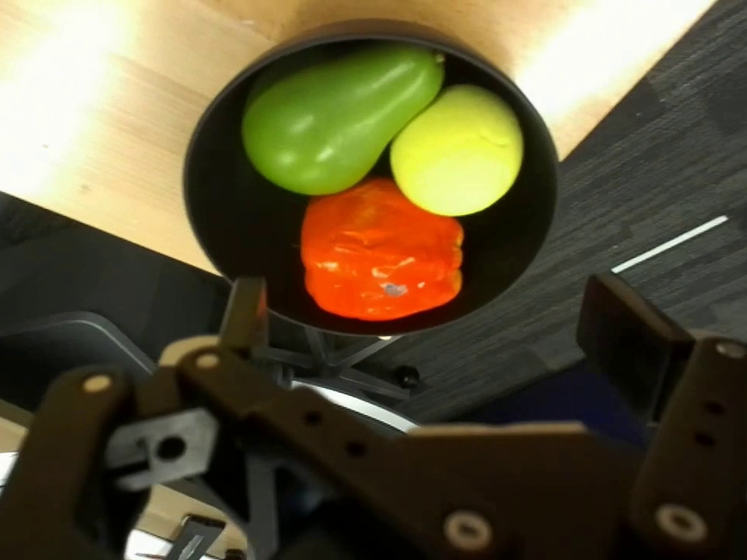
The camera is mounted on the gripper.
Input: distance between the yellow fruit at x=459, y=152 and the pepper at x=385, y=257 (cm)?
Output: 5.8 centimeters
Input: Find the true width of the yellow fruit. Answer in cm.
Output: 5.8 centimeters
